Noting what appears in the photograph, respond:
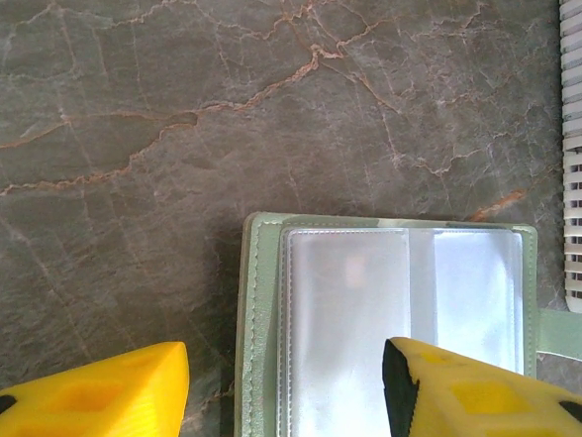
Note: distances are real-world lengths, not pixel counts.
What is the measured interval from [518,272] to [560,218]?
6.0 cm

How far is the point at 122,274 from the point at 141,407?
5.0 cm

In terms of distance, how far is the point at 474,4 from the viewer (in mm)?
191

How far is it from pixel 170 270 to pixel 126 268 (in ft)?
0.042

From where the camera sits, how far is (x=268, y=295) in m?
0.121

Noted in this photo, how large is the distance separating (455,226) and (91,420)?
15.2 centimetres

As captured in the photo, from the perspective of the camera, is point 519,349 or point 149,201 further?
point 519,349

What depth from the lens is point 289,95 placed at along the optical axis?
5.44 inches

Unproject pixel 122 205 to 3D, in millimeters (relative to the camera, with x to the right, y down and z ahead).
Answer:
(-48, -4, 110)

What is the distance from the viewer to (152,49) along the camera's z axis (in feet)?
0.379

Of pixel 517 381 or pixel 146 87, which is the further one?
pixel 146 87

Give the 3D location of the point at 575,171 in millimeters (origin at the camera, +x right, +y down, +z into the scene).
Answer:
(156, -26, 216)

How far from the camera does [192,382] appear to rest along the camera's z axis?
11.8 centimetres

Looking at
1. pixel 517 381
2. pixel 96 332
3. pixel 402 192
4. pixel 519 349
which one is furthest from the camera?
pixel 519 349

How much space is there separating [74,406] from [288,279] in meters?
0.068

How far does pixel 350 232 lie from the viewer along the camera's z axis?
137 mm

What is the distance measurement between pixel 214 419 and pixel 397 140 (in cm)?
12.5

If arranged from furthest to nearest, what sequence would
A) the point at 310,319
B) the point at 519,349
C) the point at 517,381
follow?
the point at 519,349 > the point at 310,319 > the point at 517,381

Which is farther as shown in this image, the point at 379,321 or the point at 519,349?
the point at 519,349

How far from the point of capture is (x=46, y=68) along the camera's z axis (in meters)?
0.102

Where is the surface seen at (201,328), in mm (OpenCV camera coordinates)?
(-28, 34, 120)

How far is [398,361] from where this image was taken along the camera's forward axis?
8.1 cm

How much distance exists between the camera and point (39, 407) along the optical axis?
63 millimetres
